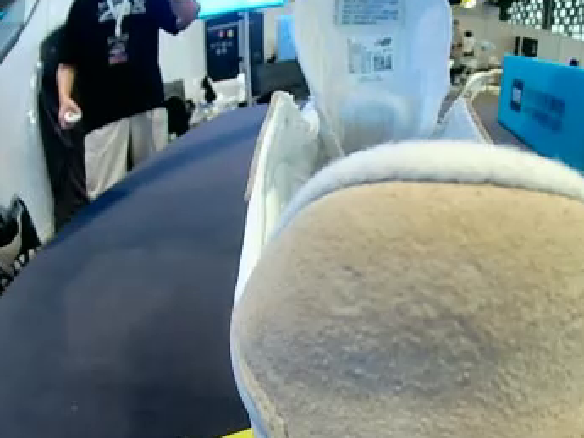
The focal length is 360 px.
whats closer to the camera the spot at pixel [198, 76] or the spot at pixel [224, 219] The closer one is the spot at pixel [224, 219].
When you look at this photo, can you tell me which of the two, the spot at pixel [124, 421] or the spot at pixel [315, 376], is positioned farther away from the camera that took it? It would be the spot at pixel [124, 421].
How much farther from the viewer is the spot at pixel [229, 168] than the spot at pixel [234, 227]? About 152 mm further away.
